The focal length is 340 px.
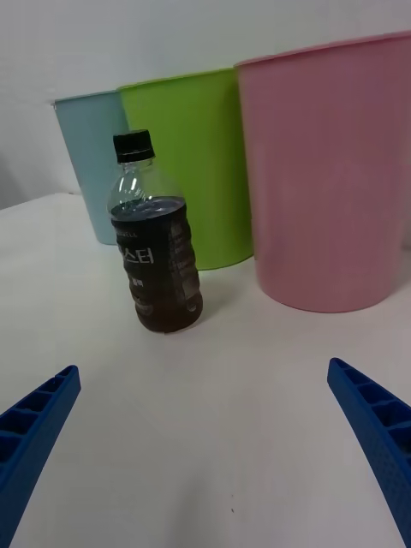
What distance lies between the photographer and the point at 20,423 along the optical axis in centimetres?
11.2

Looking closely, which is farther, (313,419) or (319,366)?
(319,366)

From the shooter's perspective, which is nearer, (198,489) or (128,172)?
(198,489)

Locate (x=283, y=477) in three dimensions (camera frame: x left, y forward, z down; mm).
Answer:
(-48, 197, 119)

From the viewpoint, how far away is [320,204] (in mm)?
276

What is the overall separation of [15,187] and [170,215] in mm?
1091

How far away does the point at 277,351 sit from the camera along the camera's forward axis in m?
0.291

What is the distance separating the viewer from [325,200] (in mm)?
273

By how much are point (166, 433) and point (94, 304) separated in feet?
0.693

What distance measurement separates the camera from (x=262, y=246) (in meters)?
0.346

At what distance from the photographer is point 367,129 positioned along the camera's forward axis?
24.2 centimetres

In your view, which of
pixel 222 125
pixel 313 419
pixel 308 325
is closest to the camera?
pixel 313 419

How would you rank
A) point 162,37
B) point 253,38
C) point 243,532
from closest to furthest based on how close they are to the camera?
point 243,532 < point 253,38 < point 162,37

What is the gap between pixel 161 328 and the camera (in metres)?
0.330

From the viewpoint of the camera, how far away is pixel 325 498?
18.4 centimetres

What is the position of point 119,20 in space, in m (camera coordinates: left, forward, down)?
(0.135, 0.544, -0.420)

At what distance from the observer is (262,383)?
0.262 meters

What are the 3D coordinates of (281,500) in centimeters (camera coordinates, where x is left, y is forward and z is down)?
(-4.4, 18.6, 12.5)

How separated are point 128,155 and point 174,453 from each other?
0.727ft

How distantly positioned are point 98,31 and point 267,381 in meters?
0.652

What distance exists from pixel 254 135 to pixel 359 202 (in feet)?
0.342

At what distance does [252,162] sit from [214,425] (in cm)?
22.6

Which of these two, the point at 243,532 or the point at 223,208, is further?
the point at 223,208
